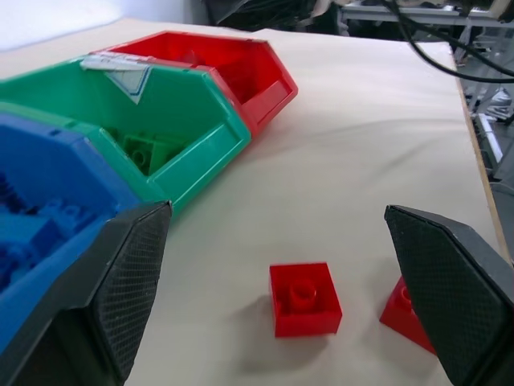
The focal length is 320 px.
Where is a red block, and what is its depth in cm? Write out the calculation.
Position in the image: (307, 310)
Endpoints: (303, 264), (309, 334)
Size in pixels = √((309 − 303)² + (334 − 264)²) = 70 px
True size ≈ 3.5 cm
Depth = focal length × true size ÷ size in pixels = 320 × 3.5 ÷ 70 = 16.0 cm
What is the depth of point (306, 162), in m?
0.290
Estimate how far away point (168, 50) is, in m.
0.389
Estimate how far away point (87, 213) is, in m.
0.188
